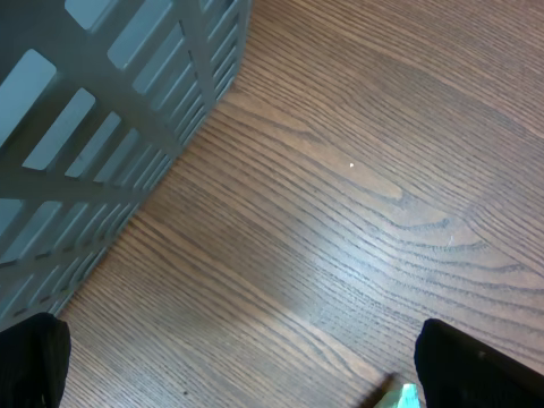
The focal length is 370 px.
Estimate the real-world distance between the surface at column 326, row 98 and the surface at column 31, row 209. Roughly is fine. about 23 cm
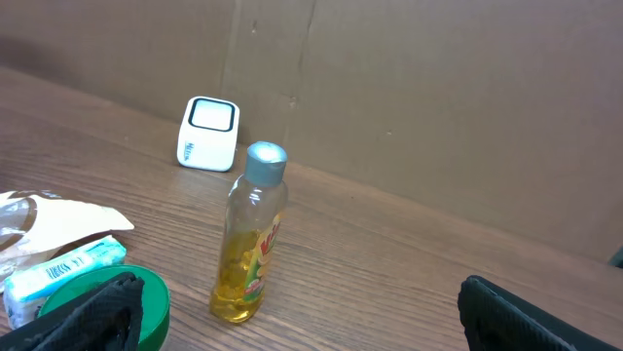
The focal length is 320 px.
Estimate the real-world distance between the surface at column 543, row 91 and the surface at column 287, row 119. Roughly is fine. about 44 cm
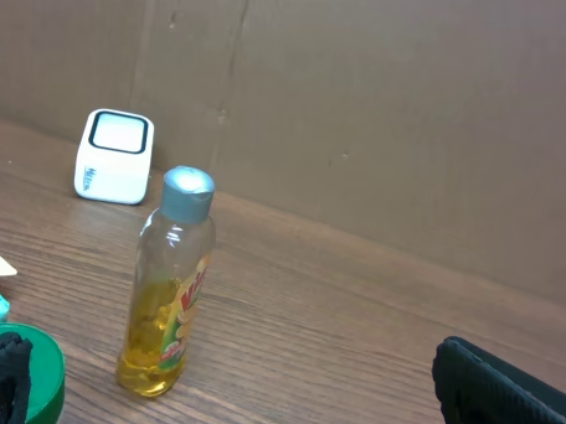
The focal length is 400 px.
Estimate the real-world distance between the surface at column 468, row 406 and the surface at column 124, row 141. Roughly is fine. about 51 cm
